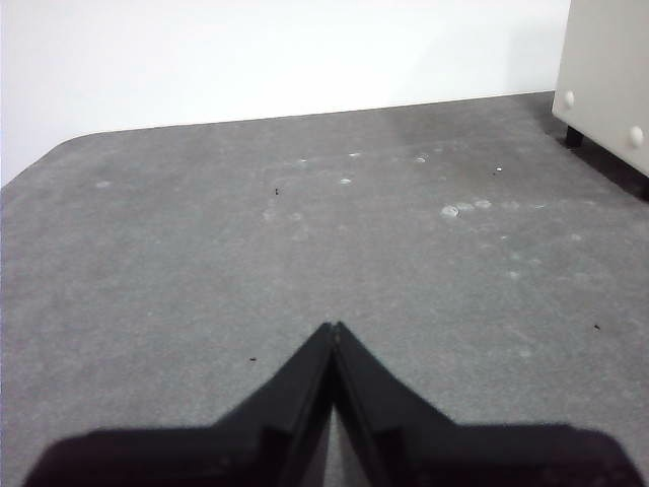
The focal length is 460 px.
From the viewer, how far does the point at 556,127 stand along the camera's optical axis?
594mm

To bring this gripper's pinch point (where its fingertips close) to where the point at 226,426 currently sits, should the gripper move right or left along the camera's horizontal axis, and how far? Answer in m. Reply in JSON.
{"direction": "left", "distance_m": 0.019}

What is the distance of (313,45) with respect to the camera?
2.211 feet

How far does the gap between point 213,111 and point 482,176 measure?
43.0 cm

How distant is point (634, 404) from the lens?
9.63 inches

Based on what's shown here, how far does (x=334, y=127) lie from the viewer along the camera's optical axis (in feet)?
2.184

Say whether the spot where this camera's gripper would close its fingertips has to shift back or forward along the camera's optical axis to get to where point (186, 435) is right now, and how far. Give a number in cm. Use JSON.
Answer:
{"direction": "back", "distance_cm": 6.7}

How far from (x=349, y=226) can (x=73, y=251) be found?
25.3 centimetres

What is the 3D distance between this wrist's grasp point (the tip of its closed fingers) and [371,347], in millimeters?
176

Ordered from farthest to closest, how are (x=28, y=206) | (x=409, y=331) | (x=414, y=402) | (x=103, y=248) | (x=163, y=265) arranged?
(x=28, y=206) > (x=103, y=248) > (x=163, y=265) > (x=409, y=331) > (x=414, y=402)

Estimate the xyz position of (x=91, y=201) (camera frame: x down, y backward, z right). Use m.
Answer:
(-0.048, -0.512, -0.266)

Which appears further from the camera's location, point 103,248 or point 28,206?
point 28,206

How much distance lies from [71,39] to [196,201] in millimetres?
360

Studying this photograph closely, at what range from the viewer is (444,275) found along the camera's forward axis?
0.351m

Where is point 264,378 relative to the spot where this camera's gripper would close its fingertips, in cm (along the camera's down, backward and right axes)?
(5.2, -15.6, -4.2)

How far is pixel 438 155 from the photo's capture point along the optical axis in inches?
21.61

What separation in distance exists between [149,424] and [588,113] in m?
0.493

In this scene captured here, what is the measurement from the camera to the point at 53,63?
0.660 m

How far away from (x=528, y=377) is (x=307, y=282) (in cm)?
16.7

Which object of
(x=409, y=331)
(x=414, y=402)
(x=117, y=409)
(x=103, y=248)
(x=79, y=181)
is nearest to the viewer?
(x=414, y=402)

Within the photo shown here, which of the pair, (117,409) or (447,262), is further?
(447,262)

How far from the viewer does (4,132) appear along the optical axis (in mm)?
707

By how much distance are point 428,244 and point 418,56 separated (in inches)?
16.36

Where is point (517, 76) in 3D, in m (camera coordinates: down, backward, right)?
(-0.261, -0.719, 0.288)

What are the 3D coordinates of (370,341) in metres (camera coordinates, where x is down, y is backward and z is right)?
(0.063, -0.299, 0.025)

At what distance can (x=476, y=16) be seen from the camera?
26.30 inches

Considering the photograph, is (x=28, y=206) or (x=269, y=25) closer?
(x=28, y=206)
